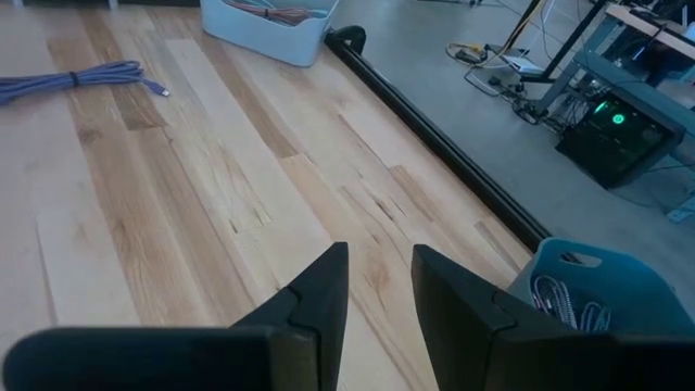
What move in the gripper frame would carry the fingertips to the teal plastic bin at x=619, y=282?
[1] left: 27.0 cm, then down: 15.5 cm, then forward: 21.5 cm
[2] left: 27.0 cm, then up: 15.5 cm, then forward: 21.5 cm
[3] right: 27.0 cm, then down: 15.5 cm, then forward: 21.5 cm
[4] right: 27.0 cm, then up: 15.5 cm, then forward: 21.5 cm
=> 3
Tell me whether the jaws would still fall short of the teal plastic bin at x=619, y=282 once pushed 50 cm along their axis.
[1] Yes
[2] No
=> 2
